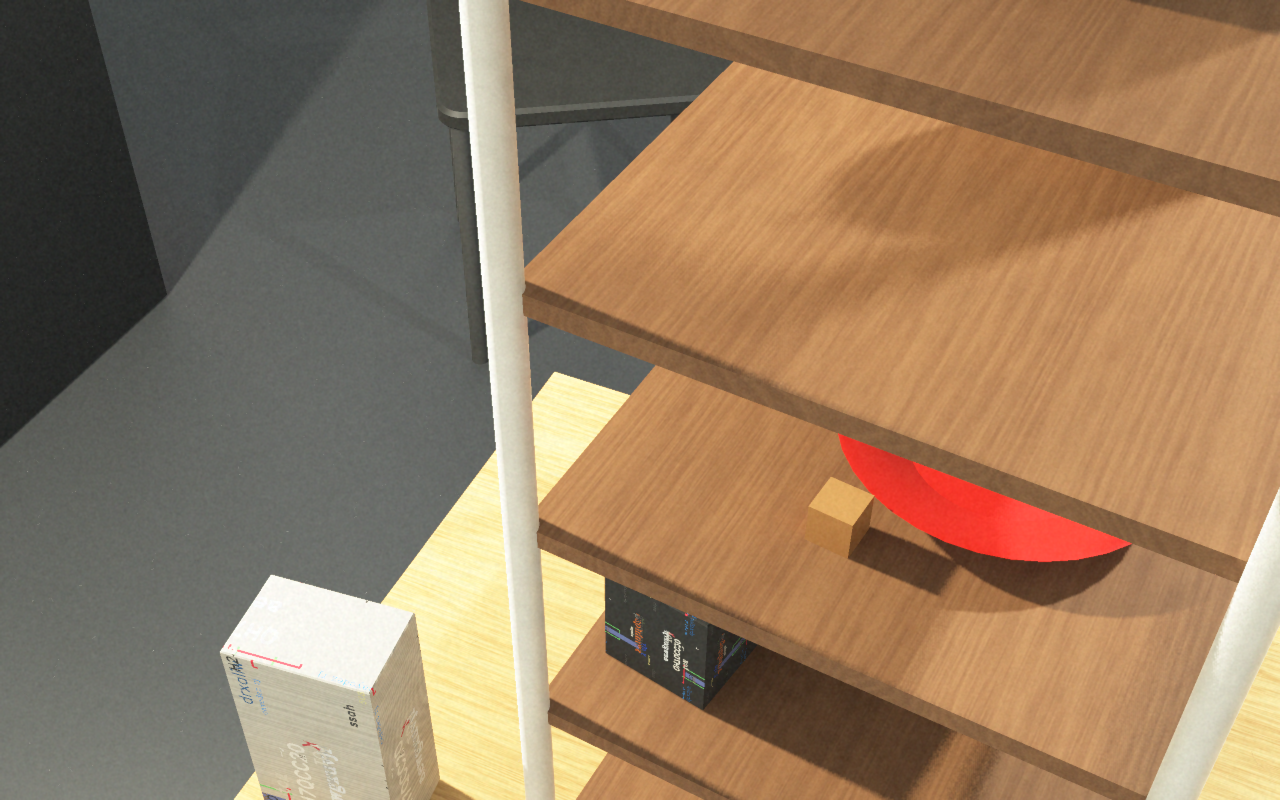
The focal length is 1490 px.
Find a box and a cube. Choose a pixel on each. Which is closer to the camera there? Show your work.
Box: at (332, 696), depth: about 82.4 cm
Cube: at (839, 517), depth: about 69.4 cm
Compare the depths: 69.4 < 82.4
Closer to the camera: cube
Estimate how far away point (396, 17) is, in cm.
317.4
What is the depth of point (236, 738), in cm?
183.8
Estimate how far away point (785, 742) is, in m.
0.803
